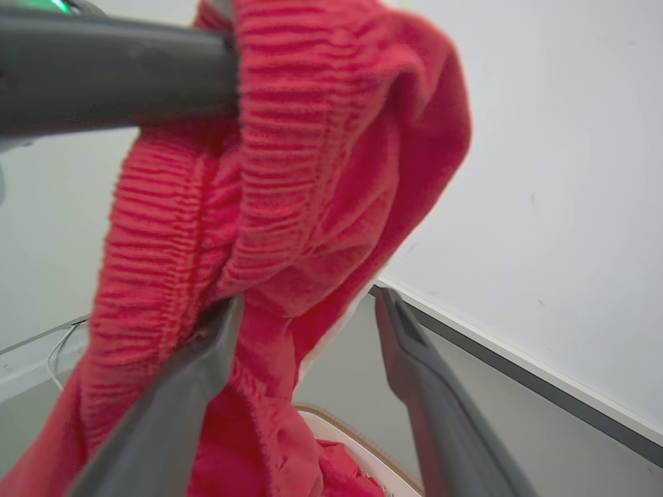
**What is the distance between the spot at <221, 342> and the spot at <465, 353>, measured point to point (centimetres)? Use a full sentence.**
The spot at <465, 353> lies at a distance from the spot at <221, 342> of about 80.5 cm.

**Please tell me the depth of the spot at <221, 342> as seen from the camera. Answer in centimetres. Use a full sentence.**
Relative to the camera, the spot at <221, 342> sits at a depth of 8.1 cm.

**What's the depth of the spot at <541, 464> in this frame (centimetres)? Use a full sentence.**
The spot at <541, 464> lies at roughly 54.4 cm from the camera.

**If you measured from the camera, would the spot at <630, 199> or the spot at <465, 353> be closer? Use a full sentence.**
Out of the spot at <630, 199> and the spot at <465, 353>, closest to the camera is the spot at <630, 199>.

**Please report the distance between the lens and the spot at <611, 191>. Answer in centimetres. Use a full sentence.**
The spot at <611, 191> is at a depth of 51.9 cm.

**What is the depth value of the spot at <477, 209> (centimetres)? Use a full sentence.**
The spot at <477, 209> is at a depth of 68.8 cm.

**Depth to the spot at <640, 78>, please. Answer in centimetres. Use a full sentence.**
The distance from the camera to the spot at <640, 78> comes out to 46.0 cm.

**From the spot at <611, 191>, how far is the spot at <640, 78> (centimetres)? Use a full sentence.**
In the real scene, the spot at <611, 191> and the spot at <640, 78> are separated by 15.3 cm, point to point.

